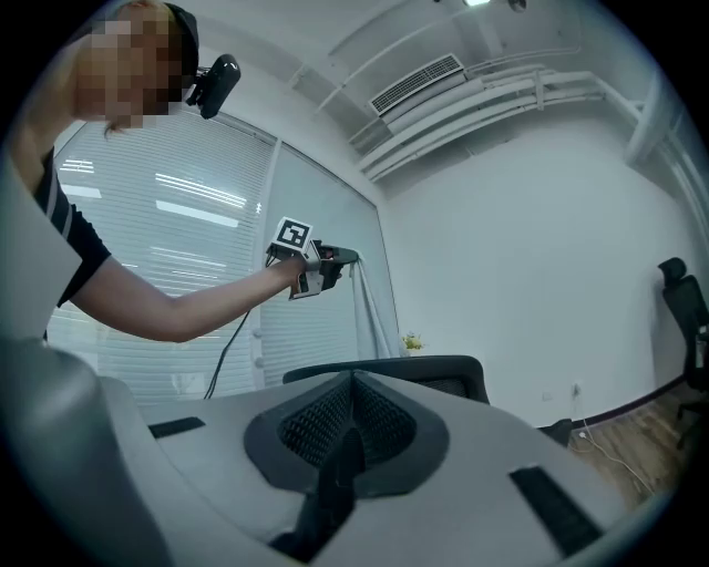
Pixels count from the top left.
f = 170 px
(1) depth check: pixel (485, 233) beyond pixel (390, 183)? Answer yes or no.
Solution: No.
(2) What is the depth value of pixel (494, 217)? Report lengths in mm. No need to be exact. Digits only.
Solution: 1157
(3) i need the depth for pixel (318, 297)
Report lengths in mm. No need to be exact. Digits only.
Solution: 826
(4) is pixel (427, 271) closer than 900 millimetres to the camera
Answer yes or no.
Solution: No.
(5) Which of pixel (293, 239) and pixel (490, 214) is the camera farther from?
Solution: pixel (490, 214)
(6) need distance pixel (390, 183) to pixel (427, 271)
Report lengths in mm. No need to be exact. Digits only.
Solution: 1306
